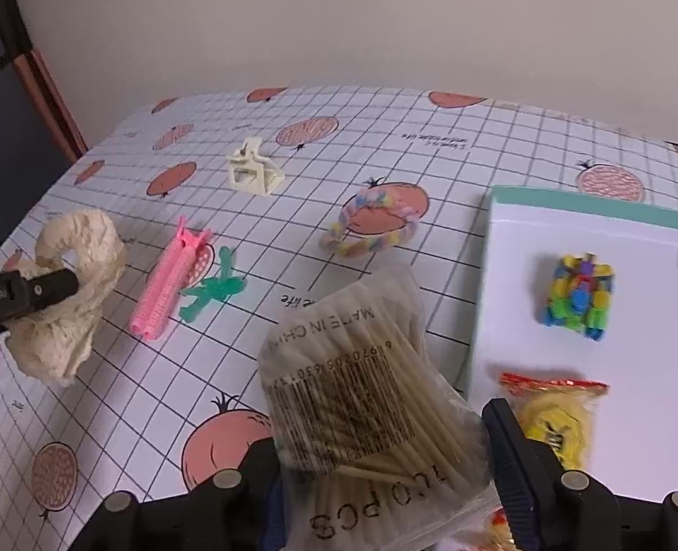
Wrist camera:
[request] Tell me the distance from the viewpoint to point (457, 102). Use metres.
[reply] Maybe 0.402 metres.
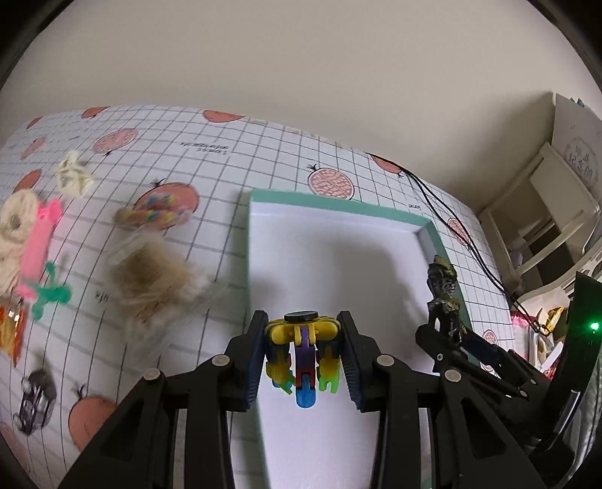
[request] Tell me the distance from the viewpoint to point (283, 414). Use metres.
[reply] Maybe 0.139 metres.
